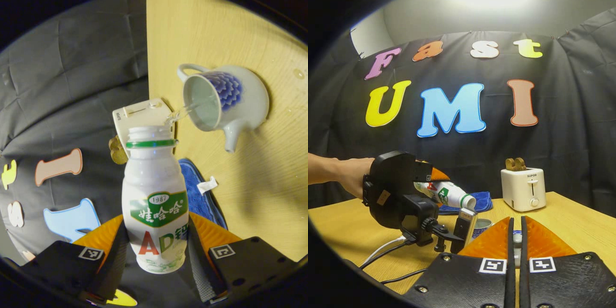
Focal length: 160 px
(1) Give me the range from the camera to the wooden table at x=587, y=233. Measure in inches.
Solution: 7.9
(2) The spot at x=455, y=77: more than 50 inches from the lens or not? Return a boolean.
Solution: false
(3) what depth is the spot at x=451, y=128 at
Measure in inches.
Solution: 30.1
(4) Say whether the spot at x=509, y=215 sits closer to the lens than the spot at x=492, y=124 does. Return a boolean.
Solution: true
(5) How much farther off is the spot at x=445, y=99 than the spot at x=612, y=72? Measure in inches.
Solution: 18.7
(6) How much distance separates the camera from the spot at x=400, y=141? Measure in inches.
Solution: 31.2
